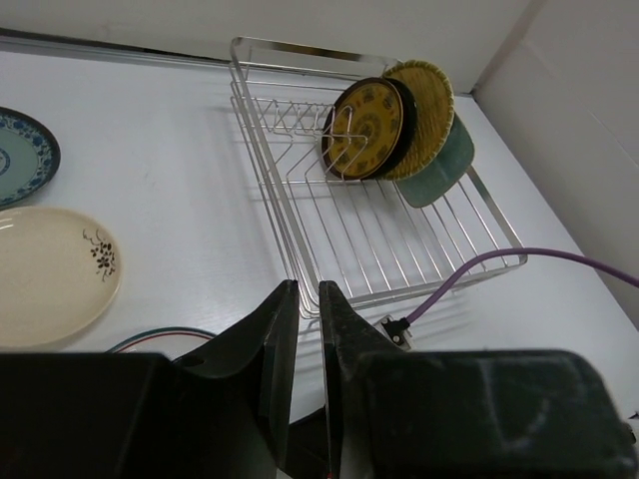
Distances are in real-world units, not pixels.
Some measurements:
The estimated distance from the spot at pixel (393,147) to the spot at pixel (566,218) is 527 millimeters.
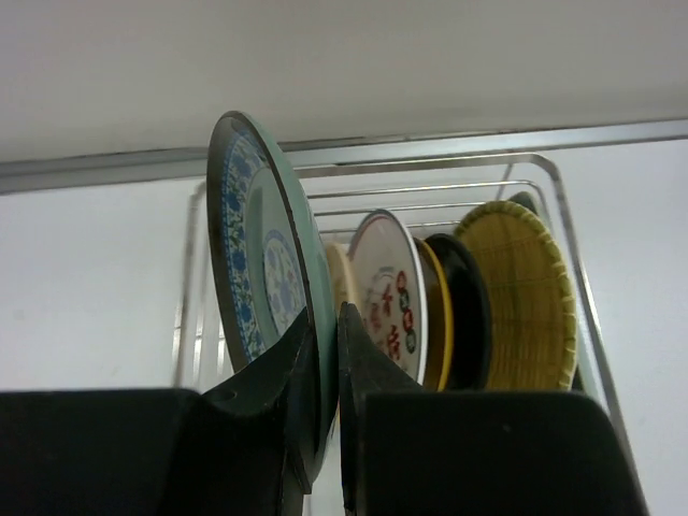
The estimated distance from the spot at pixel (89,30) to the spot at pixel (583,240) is 508 millimeters.
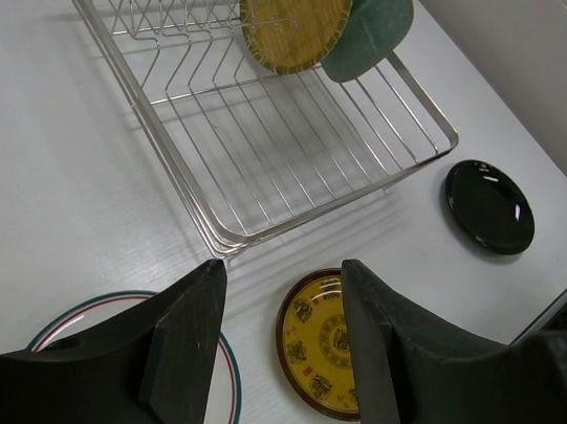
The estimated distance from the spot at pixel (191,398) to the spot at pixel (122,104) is 434 millimeters.
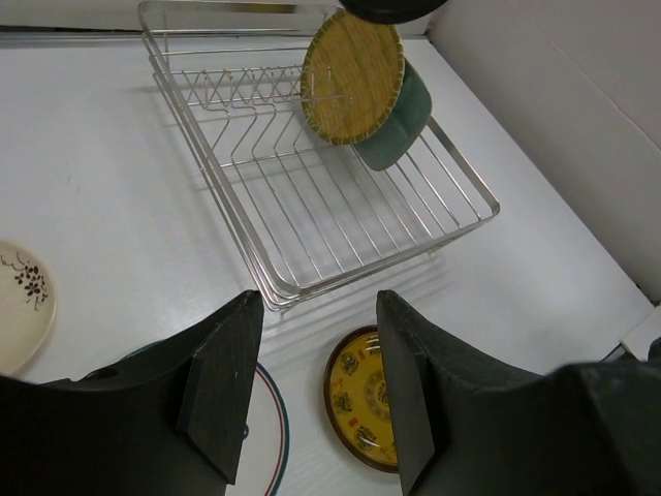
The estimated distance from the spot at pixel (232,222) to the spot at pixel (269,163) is 140 millimeters.
